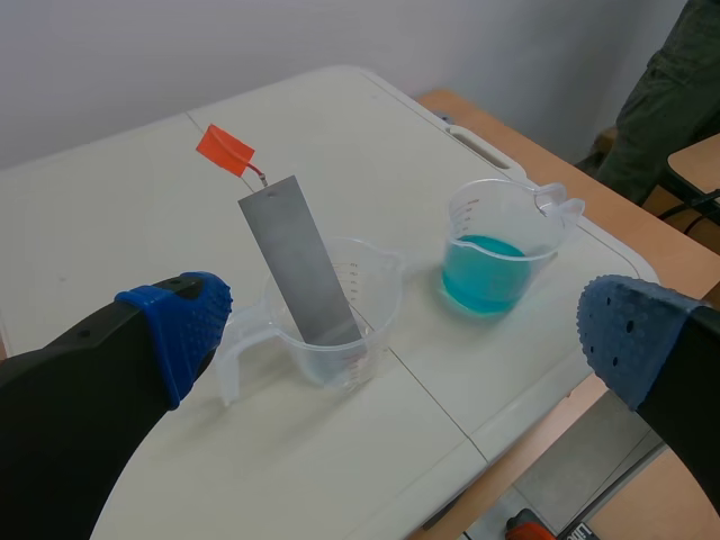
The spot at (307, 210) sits 31.9 centimetres from the camera.
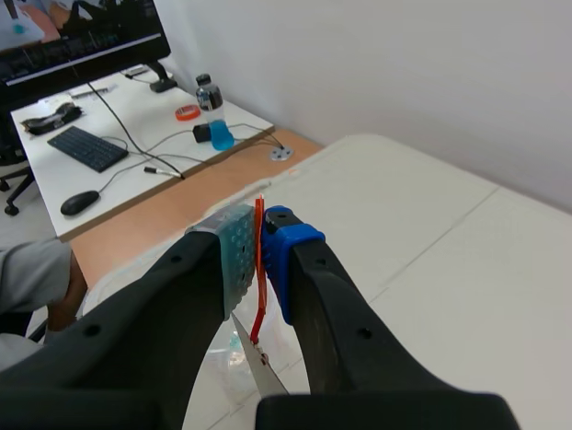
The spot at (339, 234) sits 49.3 centimetres from the camera.
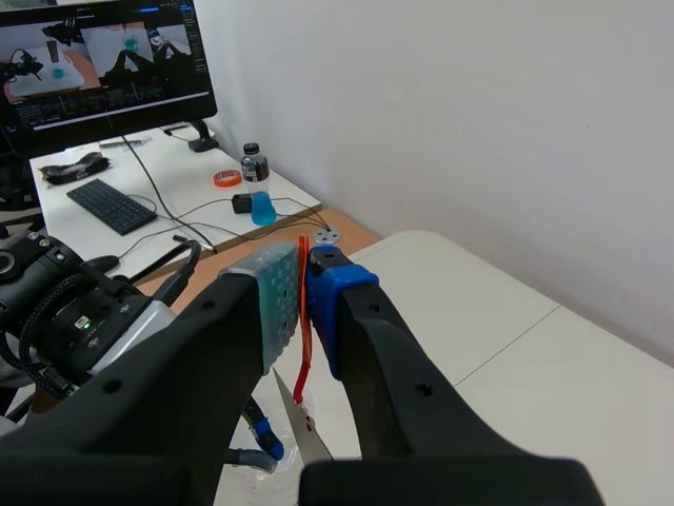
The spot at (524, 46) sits 58.7 centimetres from the camera.
